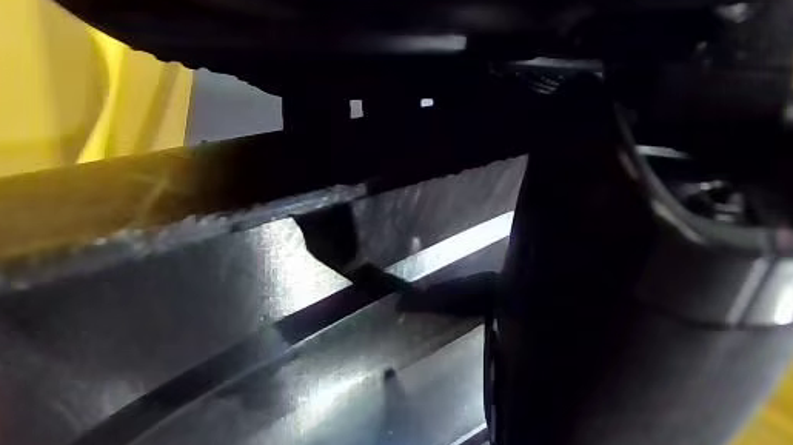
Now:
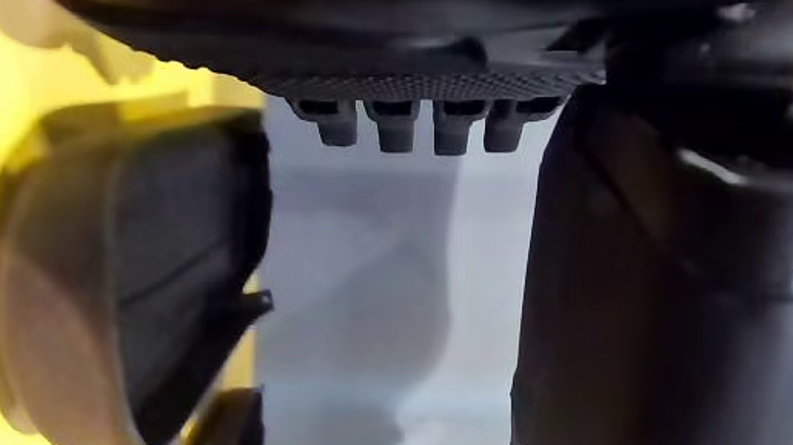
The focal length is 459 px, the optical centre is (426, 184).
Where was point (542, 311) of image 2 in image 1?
on the gripper
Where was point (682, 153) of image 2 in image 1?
on the gripper
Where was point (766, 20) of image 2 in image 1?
on the gripper
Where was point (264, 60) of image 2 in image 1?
on the gripper
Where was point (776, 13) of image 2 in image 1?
on the gripper
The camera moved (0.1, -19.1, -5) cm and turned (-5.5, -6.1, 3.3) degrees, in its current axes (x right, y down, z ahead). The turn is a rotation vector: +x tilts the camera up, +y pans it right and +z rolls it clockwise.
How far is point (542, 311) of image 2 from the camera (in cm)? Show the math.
Match in image 1: it moves with the camera, so can't triangulate
Depth by eye ≈ 7.7 cm
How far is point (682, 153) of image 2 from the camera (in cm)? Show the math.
Match in image 1: it moves with the camera, so can't triangulate
Depth by eye ≈ 4.7 cm
